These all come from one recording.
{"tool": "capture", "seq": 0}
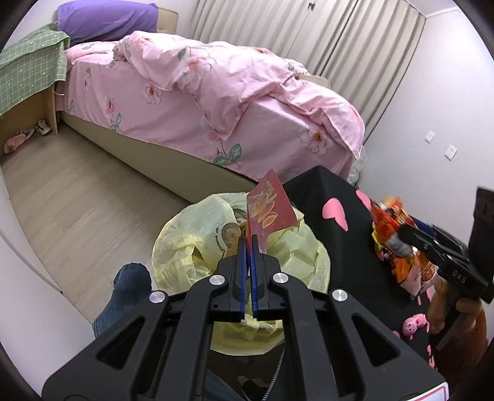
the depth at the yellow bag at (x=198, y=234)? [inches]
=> 8.2in
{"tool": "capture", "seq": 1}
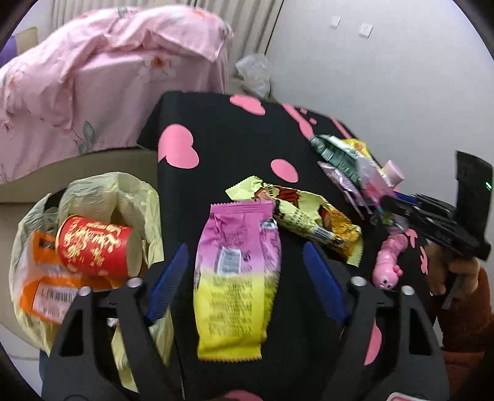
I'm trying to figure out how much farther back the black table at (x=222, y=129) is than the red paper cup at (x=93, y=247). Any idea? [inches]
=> 5.5in
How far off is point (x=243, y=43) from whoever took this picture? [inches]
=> 63.0in
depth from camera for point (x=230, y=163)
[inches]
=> 8.9in
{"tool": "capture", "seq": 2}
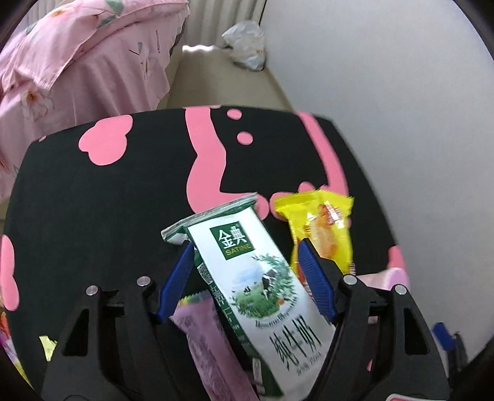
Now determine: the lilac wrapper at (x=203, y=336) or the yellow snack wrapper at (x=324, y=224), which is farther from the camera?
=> the yellow snack wrapper
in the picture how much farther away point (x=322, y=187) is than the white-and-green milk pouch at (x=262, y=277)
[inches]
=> 4.1in
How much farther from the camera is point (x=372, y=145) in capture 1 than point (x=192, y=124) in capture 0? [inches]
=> 5.2in
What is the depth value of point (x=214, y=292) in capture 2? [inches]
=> 4.2in
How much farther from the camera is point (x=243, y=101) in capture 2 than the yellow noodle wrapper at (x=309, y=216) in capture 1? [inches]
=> 35.0in
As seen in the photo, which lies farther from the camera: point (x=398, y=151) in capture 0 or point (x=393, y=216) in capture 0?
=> point (x=398, y=151) in capture 0
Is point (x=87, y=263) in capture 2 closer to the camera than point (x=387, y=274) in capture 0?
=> yes
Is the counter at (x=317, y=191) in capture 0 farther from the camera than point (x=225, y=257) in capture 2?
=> yes
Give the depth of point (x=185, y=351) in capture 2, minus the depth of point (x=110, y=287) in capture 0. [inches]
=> -15.6in
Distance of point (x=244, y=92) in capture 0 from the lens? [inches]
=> 19.1in
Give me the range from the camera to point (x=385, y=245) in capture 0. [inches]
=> 6.4in
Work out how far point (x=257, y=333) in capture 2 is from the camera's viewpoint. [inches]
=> 3.7in
